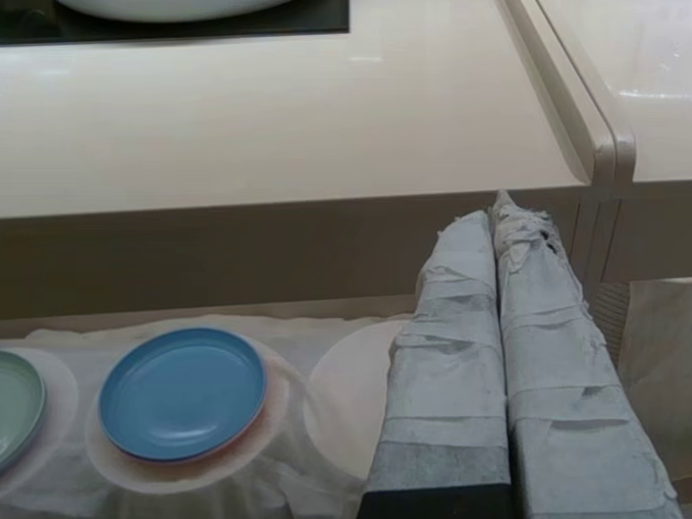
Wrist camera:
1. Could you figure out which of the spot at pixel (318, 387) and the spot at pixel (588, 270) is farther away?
the spot at pixel (318, 387)
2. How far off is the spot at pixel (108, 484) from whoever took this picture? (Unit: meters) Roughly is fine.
about 0.78 metres
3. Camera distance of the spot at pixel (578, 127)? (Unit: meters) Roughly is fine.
about 0.45 metres
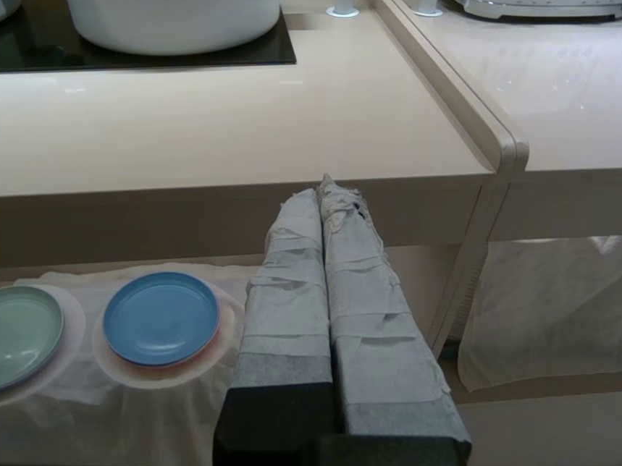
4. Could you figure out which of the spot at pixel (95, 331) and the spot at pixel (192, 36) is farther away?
the spot at pixel (95, 331)
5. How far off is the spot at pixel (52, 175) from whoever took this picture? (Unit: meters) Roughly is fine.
about 0.42 metres
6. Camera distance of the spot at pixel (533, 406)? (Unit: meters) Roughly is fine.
about 0.85 metres
